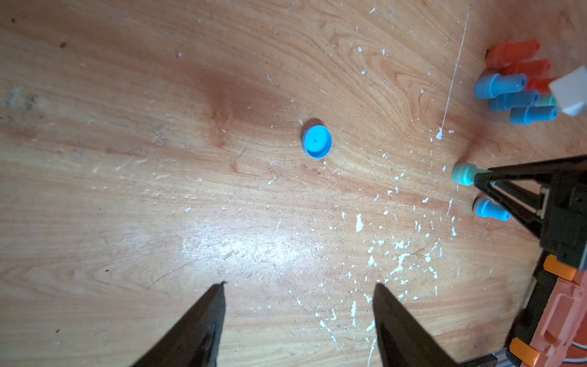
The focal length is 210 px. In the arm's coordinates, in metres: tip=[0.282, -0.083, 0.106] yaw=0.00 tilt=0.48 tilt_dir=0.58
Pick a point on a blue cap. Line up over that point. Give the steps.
Blue cap: at (316, 140)
Where the gripper would land: (254, 218)
Offset right in the image ≈ 0.057 m
Offset up in the image ≈ 0.061 m
Image right, in the arm's axes = (cos(yaw), sin(yaw)) = (cos(0.00), sin(0.00)) = (1.000, 0.000)
Image up, in the arm's axes = (-sin(yaw), cos(yaw)) = (0.000, 1.000)
Move = offset right · image right + offset up · image up = 0.057 · (1.000, 0.000) + 0.061 · (0.000, 1.000) = (0.057, 0.061) m
Target = tip + move = (0.282, -0.083) + (0.057, 0.061) = (0.339, -0.022) m
Distance to move = √(0.057² + 0.061²) = 0.083 m
Lined up to begin with (within 0.02 m)? 0.083 ≥ 0.02, so no
